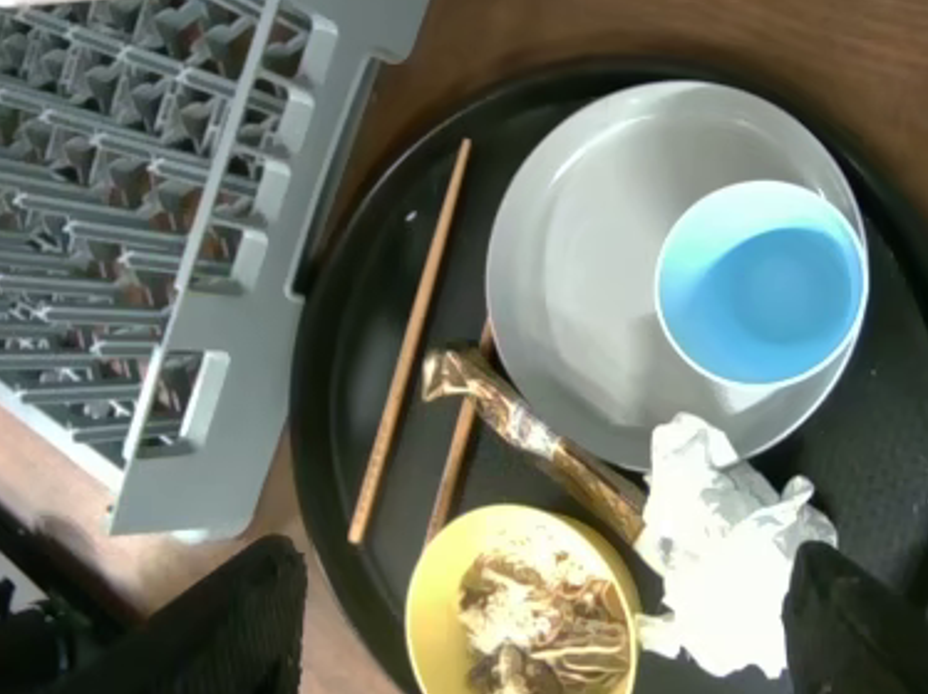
Q: For someone standing behind the camera and looking the same way, is the black tray located at column 889, row 447 to their right or left?
A: Right.
Q: In a top-bottom mirrored copy of this photo, which side shows the black tray located at column 889, row 447, left or right?
A: Right.
